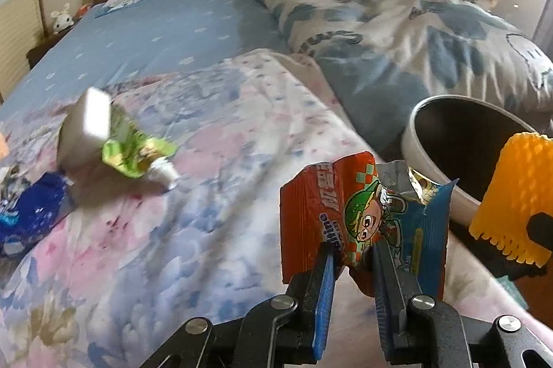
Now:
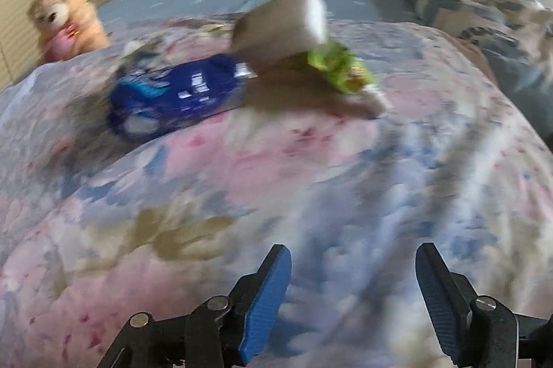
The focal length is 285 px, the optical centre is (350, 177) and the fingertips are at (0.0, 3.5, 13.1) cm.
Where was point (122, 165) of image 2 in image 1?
[15, 278]
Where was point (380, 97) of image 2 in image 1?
[164, 171]
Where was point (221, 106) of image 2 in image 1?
[59, 215]
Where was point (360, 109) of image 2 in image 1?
[156, 184]
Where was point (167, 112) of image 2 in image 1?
[25, 233]
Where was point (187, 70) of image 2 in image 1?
[27, 196]
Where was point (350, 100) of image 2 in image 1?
[146, 179]
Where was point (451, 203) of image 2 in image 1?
[219, 267]
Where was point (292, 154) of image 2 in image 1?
[104, 246]
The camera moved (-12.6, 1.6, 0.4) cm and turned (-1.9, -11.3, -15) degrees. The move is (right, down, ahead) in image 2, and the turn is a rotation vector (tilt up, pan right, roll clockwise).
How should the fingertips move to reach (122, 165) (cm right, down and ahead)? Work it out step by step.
Same point in image 1: (15, 278)
Lens distortion: too large to triangulate
Estimated depth ≈ 14.9 cm
Right of the camera ≈ -15.7 cm
Down from the camera ≈ -0.8 cm
From the fingertips = (right, down, depth) − fingertips = (-15.7, -0.8, 14.9) − (0.0, 3.5, 13.1) = (-15.7, -4.3, 1.8) cm
Would closing now pinch that exact spot? no
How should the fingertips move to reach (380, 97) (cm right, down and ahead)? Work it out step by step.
Same point in image 1: (164, 171)
Lens distortion: too large to triangulate
Estimated depth ≈ 21.8 cm
Right of the camera ≈ 2.3 cm
Down from the camera ≈ -6.3 cm
From the fingertips = (right, down, depth) − fingertips = (2.3, -6.3, 21.8) − (0.0, 3.5, 13.1) = (2.3, -9.8, 8.7) cm
Would closing now pinch that exact spot? no
